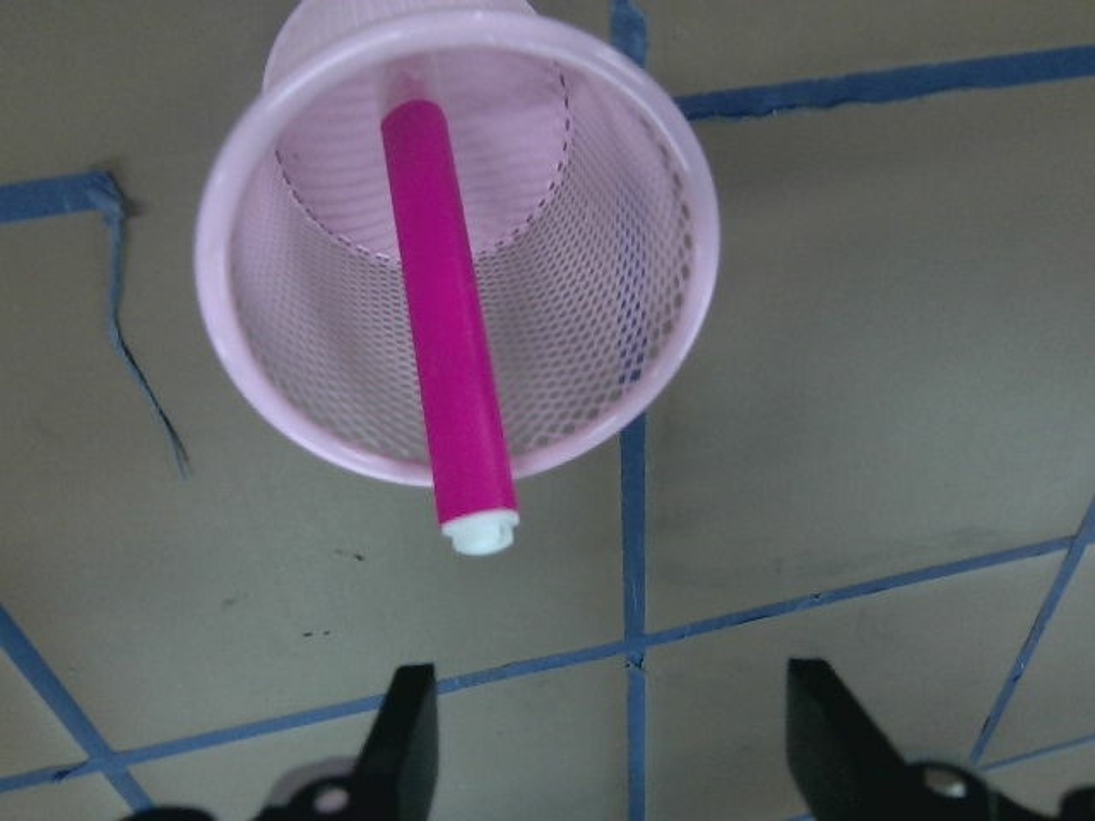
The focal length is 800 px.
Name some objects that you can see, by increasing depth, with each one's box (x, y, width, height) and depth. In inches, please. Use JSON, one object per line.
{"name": "magenta marker", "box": [382, 84, 136, 472], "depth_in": 5.7}
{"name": "pink mesh cup", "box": [195, 0, 524, 523], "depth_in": 7.9}

